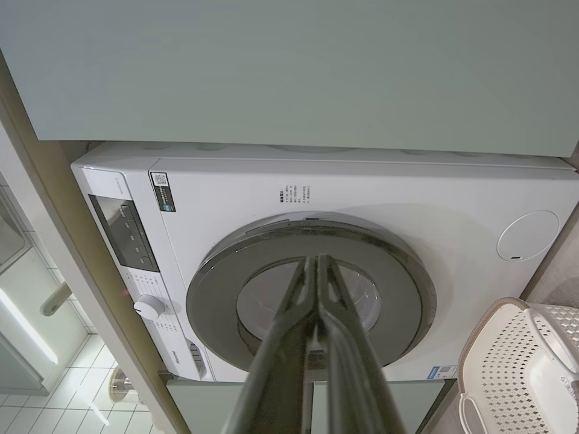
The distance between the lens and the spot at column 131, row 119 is 0.41 meters.
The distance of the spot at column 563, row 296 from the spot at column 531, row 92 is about 0.39 meters.
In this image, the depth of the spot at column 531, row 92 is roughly 0.36 meters.
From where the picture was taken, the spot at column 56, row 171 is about 0.49 meters away.
